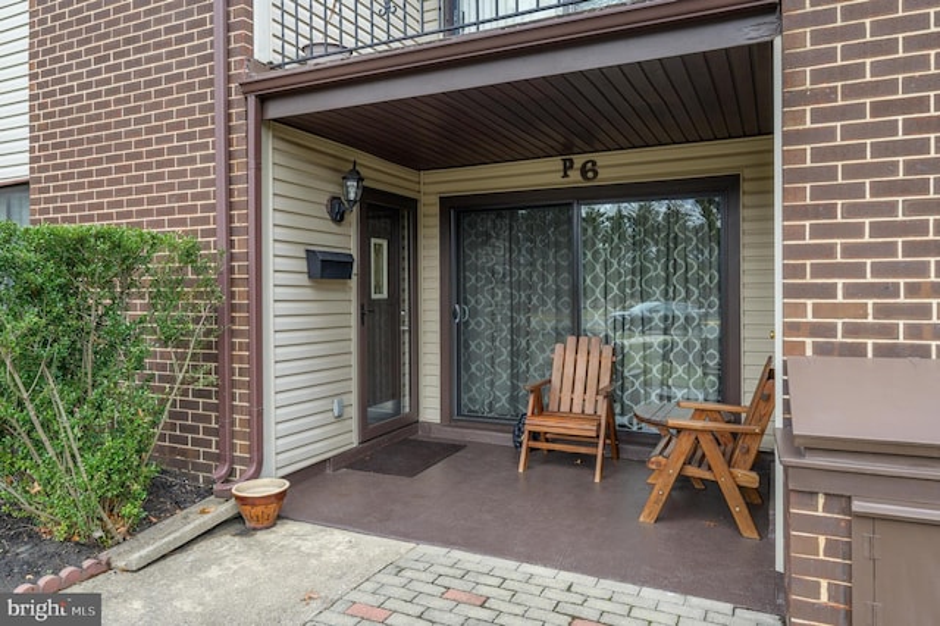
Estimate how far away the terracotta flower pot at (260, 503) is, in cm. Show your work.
Opposite edges: (231, 490), (288, 490)
Actual span: about 30.1 cm
Span in pixels = 288 - 231 = 57 px
Focal length: about 610 px
Depth = focal length * actual span / span in pixels = 610 * 30.1 / 57 = 322.1 cm
